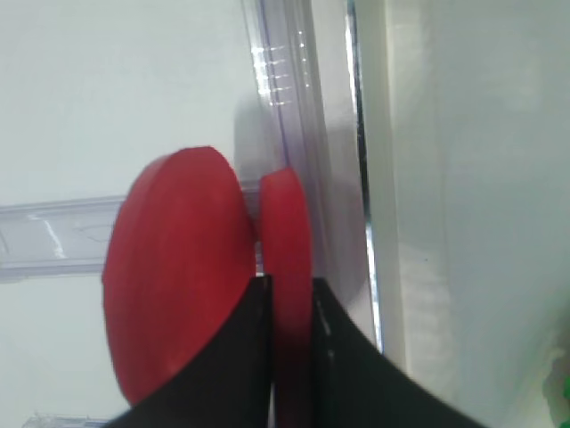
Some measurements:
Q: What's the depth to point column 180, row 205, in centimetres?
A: It's about 11.5 cm away.
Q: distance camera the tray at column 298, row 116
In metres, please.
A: That's 0.156 m.
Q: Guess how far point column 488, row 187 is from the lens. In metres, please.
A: About 0.150 m from the camera.
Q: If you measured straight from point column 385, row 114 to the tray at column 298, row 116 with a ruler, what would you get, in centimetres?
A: My estimate is 3.0 cm.
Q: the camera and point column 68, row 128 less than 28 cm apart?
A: yes
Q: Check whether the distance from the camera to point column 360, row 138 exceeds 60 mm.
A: yes
